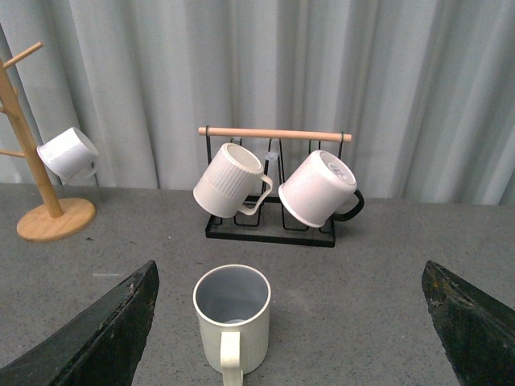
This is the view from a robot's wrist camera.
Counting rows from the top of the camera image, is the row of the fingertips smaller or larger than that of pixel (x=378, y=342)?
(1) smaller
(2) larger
1

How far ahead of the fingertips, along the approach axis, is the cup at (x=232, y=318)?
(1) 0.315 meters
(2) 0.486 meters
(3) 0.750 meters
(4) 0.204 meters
4

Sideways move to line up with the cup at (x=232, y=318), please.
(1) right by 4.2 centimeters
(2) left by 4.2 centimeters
2

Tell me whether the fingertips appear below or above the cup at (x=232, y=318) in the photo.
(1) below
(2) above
2

